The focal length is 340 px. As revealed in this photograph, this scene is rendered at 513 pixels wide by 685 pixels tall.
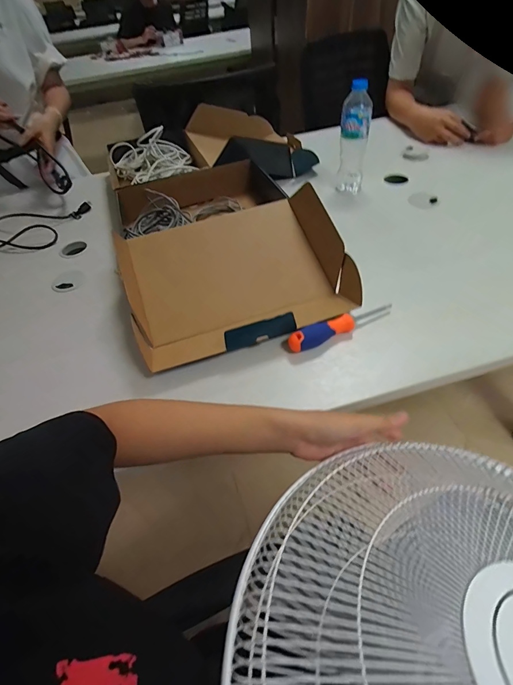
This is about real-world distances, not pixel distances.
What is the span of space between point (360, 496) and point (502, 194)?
3.021 ft

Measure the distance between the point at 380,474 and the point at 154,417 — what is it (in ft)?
0.82

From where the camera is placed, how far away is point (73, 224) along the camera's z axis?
92.2 cm

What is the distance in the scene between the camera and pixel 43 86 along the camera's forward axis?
1.01 metres

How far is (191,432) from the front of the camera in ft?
1.23

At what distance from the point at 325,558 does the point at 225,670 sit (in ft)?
0.50

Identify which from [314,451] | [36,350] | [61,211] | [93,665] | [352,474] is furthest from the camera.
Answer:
[61,211]

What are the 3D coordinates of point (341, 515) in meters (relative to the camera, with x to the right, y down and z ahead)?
(0.073, 0.150, 0.294)

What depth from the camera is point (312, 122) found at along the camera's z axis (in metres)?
1.54

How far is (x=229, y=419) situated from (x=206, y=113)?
1.03 metres

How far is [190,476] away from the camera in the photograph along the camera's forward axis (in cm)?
93.3

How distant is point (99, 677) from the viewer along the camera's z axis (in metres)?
0.21

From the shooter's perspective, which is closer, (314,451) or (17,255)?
(314,451)

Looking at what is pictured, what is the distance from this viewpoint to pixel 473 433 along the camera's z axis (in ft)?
4.08

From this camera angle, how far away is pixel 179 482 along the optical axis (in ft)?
3.05

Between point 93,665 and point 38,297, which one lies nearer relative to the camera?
point 93,665

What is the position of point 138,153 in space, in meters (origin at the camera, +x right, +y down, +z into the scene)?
(-0.348, -0.555, 1.001)

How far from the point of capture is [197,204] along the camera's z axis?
85.3cm

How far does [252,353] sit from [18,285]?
0.57 meters

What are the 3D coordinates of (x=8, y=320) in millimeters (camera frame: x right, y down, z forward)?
(-504, -45, 690)

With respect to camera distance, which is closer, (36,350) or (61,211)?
(36,350)

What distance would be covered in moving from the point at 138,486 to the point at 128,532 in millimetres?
116

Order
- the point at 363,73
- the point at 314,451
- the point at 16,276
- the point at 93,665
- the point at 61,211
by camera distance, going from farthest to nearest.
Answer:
the point at 363,73
the point at 61,211
the point at 16,276
the point at 314,451
the point at 93,665
